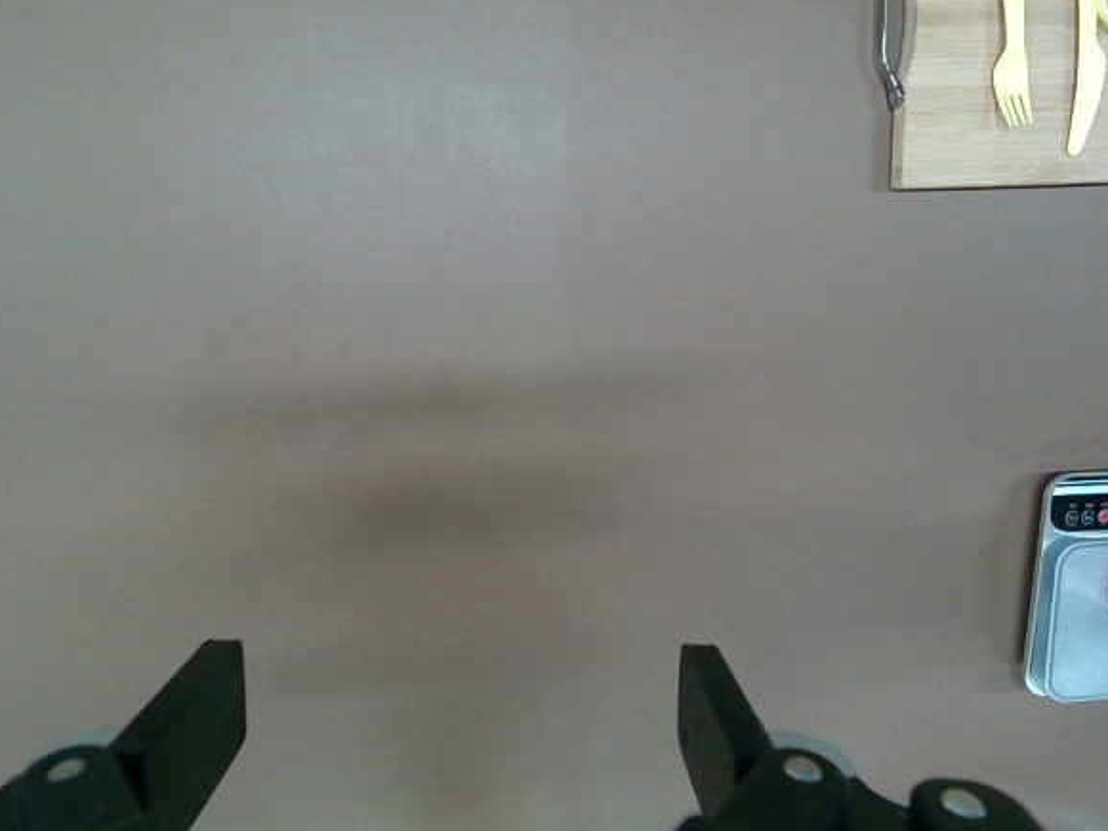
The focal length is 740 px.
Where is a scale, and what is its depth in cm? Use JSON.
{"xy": [1070, 622], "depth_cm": 61.3}
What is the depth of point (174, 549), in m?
0.57
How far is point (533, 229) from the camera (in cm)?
54.9
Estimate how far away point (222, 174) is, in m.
0.52
